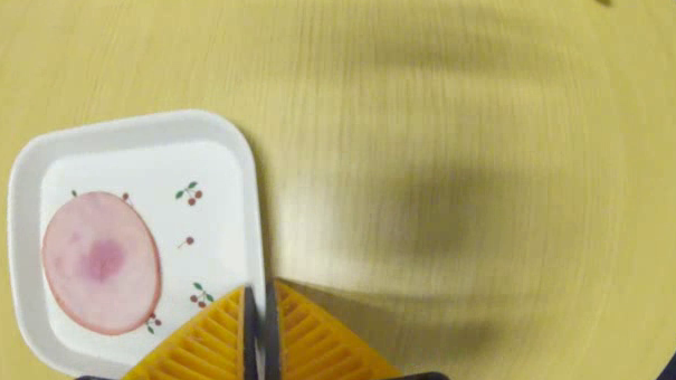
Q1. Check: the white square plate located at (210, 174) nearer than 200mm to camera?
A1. yes

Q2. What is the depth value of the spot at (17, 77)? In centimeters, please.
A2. approximately 17.2cm

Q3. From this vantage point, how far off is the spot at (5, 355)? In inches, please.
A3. approximately 5.9in

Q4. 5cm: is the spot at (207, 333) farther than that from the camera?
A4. yes

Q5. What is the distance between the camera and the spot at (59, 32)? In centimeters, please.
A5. approximately 17.8cm

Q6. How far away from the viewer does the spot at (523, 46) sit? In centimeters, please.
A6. approximately 18.0cm

